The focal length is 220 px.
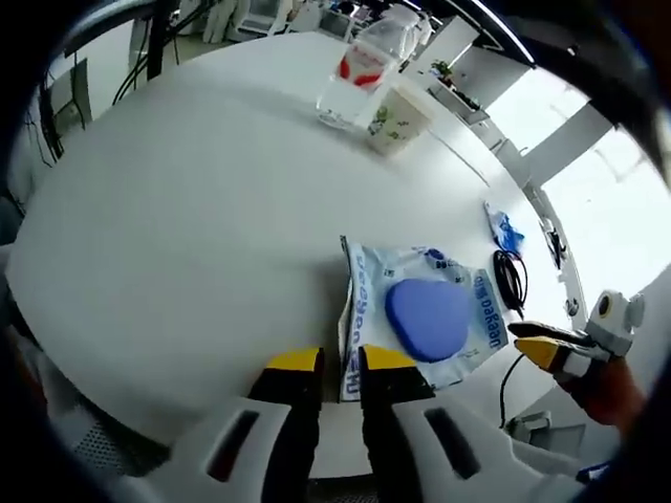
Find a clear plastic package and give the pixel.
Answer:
[375, 281]

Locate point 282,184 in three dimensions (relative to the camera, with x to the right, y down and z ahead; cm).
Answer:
(-4.8, -5.2, 16.9)

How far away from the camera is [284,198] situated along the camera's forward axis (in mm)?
164

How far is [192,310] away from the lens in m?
0.102

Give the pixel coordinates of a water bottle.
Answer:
(362, 68)

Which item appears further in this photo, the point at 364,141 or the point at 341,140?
the point at 364,141

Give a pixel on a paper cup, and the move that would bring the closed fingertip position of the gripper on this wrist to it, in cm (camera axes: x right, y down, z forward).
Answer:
[396,115], offset (6.4, -20.1, 8.5)

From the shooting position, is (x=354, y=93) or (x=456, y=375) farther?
(x=354, y=93)

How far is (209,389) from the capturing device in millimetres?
87

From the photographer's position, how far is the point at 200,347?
0.314 ft

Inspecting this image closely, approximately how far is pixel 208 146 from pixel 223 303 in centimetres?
13.4

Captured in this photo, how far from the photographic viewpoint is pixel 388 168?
25.4 cm

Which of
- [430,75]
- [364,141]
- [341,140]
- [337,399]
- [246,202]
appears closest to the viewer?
[337,399]

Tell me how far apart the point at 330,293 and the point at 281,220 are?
63 millimetres

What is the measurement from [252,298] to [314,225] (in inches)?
2.83

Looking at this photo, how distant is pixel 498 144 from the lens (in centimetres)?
219.1

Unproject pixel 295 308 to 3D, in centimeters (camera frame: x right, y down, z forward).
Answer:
(-2.9, 3.7, 13.3)

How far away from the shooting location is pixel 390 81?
53.8 centimetres

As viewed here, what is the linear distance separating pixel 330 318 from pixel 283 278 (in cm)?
4.1

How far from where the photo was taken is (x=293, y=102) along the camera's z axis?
0.761 feet
